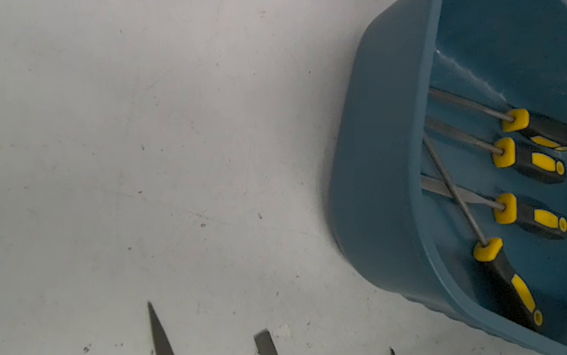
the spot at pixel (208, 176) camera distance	8 inches
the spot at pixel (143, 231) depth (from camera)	7 inches
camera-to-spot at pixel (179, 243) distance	7 inches
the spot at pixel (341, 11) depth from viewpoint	10 inches
